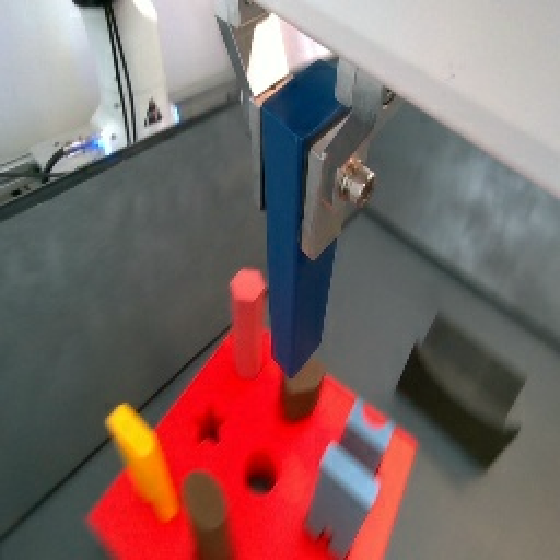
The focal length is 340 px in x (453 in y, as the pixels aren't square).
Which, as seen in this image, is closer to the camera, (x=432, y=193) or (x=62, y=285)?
(x=62, y=285)

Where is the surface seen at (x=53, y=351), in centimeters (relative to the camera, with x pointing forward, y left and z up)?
(36.1, 23.4, -5.5)

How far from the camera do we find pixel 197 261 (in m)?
0.464

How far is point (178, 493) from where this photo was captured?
32.0 cm

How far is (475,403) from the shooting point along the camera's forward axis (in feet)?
1.436

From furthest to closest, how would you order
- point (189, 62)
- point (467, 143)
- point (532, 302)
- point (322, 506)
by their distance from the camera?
point (189, 62) > point (467, 143) > point (532, 302) > point (322, 506)

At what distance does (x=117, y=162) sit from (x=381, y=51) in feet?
1.318

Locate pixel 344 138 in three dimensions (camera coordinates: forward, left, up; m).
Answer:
(0.110, -0.023, 0.035)

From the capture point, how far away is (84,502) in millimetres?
357

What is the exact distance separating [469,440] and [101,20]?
652 mm

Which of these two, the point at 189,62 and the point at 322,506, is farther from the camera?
the point at 189,62

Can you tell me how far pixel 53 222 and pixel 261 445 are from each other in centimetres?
28.3

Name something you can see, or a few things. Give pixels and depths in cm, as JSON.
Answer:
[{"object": "red board", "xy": [222, 427], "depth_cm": 35.9}]

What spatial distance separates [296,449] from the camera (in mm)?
349

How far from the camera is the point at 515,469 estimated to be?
1.318 feet

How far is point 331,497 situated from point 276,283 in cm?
15.0

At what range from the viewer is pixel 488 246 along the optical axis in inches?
21.84

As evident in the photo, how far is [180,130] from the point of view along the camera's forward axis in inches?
18.52
